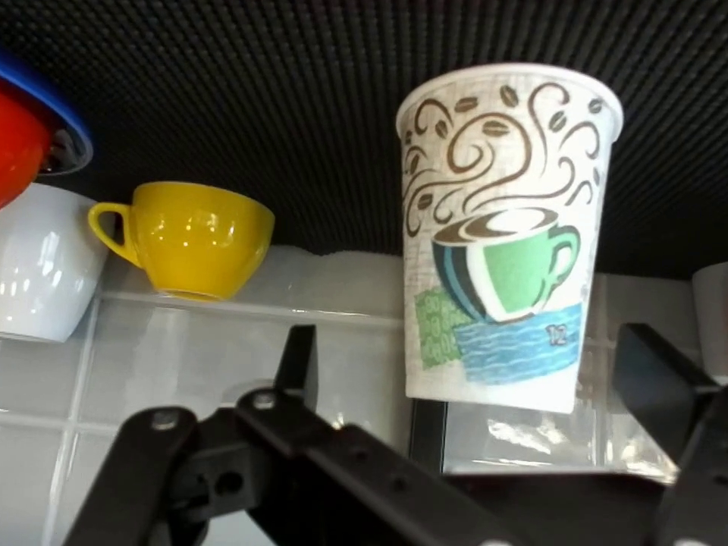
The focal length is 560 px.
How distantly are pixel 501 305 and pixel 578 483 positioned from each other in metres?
0.091

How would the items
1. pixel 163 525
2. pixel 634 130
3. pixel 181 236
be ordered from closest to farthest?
pixel 163 525, pixel 634 130, pixel 181 236

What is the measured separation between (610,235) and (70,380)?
0.409m

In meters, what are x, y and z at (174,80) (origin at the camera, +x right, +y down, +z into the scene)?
(-0.075, -0.076, 0.221)

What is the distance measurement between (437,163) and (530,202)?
0.114 ft

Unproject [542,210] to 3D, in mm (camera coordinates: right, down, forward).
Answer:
(58, -20, 181)

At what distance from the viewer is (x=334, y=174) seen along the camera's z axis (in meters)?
0.296

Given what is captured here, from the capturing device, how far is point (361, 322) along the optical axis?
441mm

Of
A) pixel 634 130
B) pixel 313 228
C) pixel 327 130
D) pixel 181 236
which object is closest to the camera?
pixel 634 130

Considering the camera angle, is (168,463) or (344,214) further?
(344,214)

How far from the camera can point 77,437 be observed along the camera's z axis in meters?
0.430

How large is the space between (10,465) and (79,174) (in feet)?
0.807

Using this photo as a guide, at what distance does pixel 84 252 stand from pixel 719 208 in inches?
15.60

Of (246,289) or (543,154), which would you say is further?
(246,289)

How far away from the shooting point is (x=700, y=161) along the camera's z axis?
0.787 feet

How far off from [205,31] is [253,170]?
0.393 feet

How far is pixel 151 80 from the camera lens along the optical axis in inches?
8.79

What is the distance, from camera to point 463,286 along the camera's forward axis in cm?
18.4

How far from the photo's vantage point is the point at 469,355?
181 mm

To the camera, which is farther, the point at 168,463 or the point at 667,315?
the point at 667,315

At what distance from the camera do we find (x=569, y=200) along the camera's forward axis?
184 mm

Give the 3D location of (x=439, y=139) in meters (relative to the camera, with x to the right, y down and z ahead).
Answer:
(0.026, -0.047, 0.195)

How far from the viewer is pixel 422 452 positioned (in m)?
0.407
